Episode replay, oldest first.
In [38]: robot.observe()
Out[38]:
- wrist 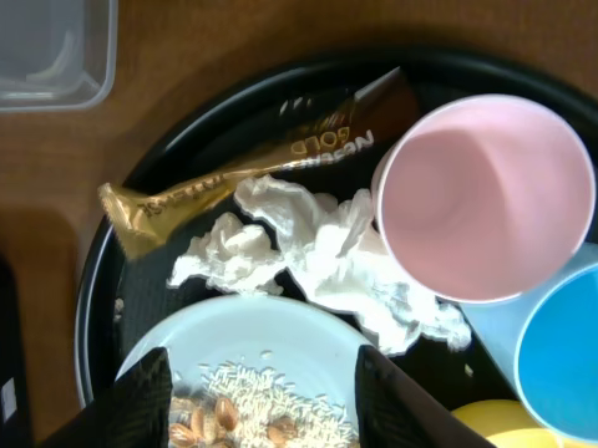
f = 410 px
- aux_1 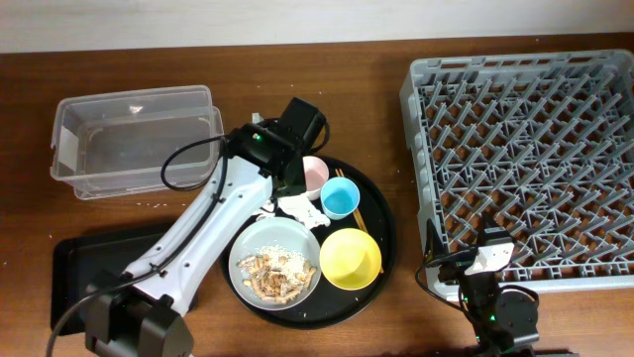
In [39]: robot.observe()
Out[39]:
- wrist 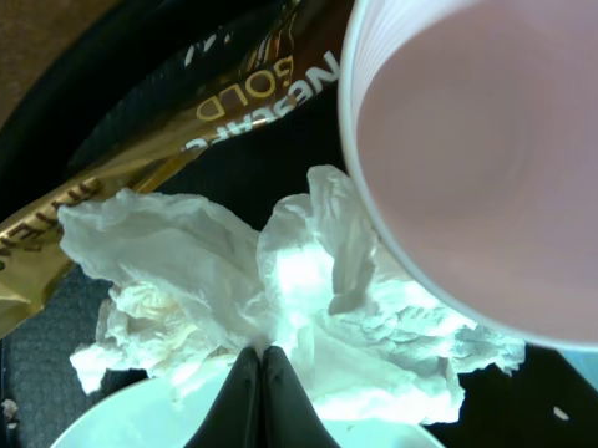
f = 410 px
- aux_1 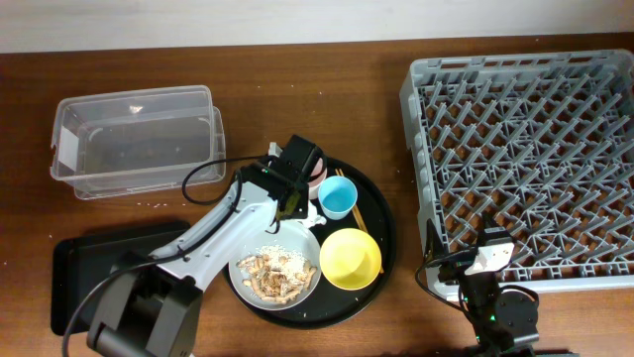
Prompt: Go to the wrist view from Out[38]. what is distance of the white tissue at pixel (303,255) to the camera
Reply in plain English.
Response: Close to 20.5 cm.

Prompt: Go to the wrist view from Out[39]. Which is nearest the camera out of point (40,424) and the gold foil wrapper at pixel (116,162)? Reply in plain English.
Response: the gold foil wrapper at pixel (116,162)

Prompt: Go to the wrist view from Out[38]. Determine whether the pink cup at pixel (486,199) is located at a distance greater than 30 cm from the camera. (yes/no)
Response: No

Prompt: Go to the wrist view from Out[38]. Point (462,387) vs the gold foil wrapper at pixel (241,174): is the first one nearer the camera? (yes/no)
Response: No

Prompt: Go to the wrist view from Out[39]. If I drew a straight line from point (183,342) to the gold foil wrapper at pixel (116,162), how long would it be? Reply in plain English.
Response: The distance is about 5.8 cm.

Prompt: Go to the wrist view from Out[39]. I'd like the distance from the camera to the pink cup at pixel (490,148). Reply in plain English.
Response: Looks like 13.6 cm.

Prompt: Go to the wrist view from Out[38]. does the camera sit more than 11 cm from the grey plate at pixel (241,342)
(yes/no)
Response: Yes

